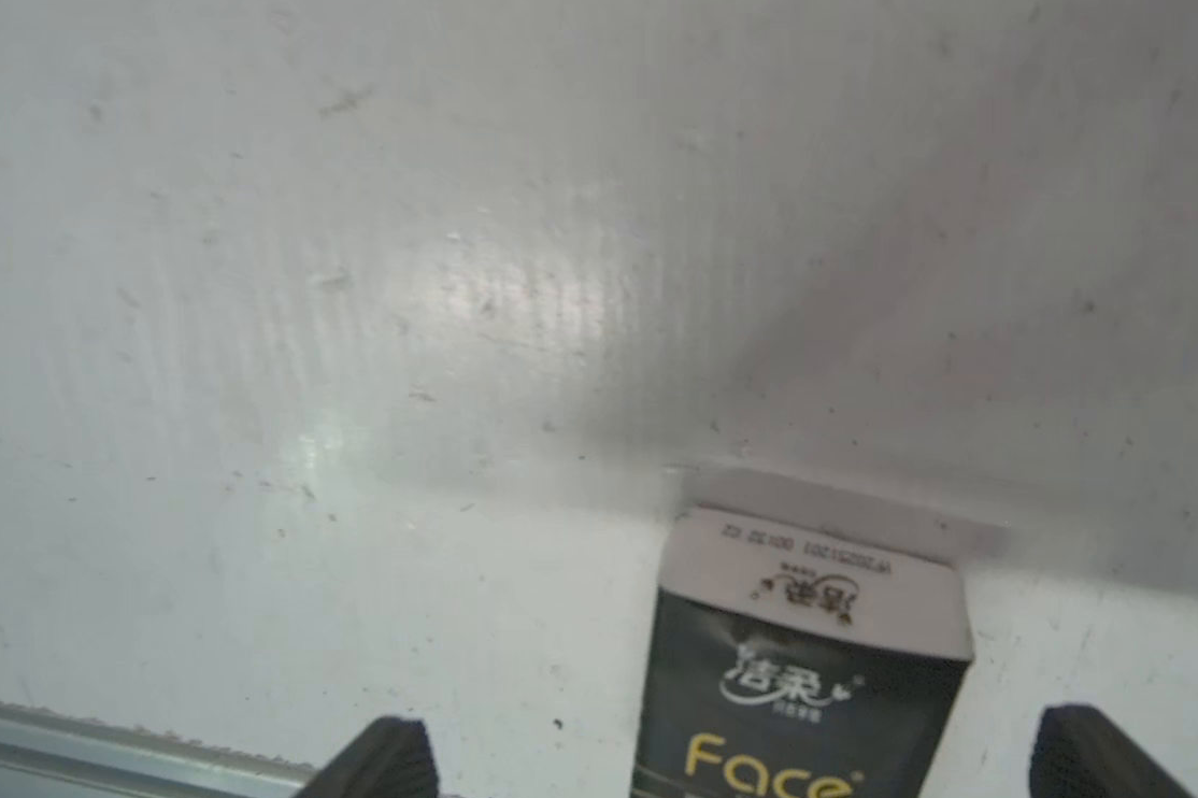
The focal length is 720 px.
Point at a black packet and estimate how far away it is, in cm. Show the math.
Position in the image: (808, 657)
Edges: (645, 686), (930, 759)
Size in the image = √((930 - 645)² + (759 - 686)²) = 294 px
Actual size ≈ 4.1 cm
Distance = focal length × actual size / size in the image = 720 × 4.1 / 294 = 10.0 cm
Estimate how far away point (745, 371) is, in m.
0.108
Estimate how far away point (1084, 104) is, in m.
0.087
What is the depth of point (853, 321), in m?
0.102
